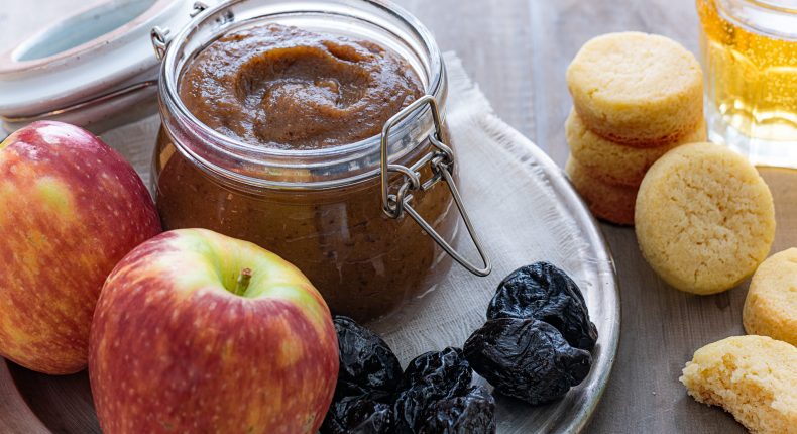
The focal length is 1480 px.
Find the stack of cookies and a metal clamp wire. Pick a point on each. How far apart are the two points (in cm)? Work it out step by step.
Stack of cookies: at (628, 115), depth ≈ 51.7 cm
Metal clamp wire: at (413, 182), depth ≈ 45.0 cm
Difference across the image ≈ 8.0 cm
Depth difference = 51.7 - 45.0 = 6.7 cm
Distance = √(difference across the image² + depth difference²) = √(8.0² + 6.7²) = 10.4 cm
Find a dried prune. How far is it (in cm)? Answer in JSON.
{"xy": [526, 359], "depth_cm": 45.4}
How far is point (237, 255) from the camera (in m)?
0.437
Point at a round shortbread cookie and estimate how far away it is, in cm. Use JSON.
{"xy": [704, 218], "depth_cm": 51.0}
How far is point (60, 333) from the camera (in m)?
0.461
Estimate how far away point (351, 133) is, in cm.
46.0
